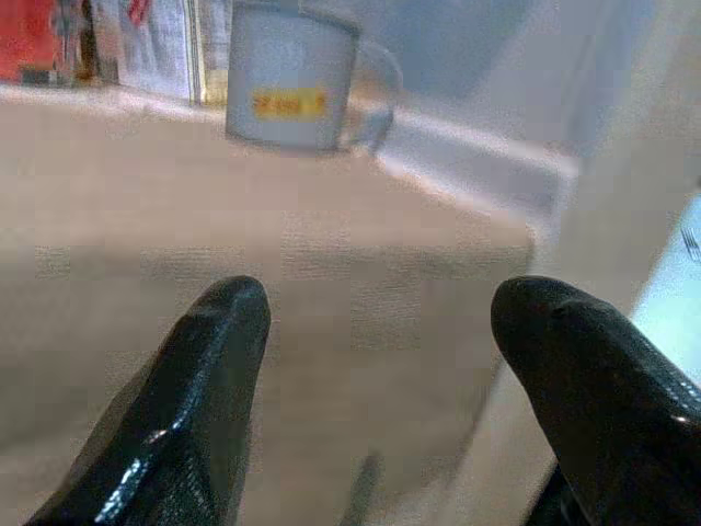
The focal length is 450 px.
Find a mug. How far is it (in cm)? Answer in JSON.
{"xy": [292, 55], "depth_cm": 26.1}
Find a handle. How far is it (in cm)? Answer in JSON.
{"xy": [374, 130], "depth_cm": 31.5}
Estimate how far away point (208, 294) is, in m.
0.085
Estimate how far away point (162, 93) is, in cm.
43.4
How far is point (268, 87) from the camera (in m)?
0.270
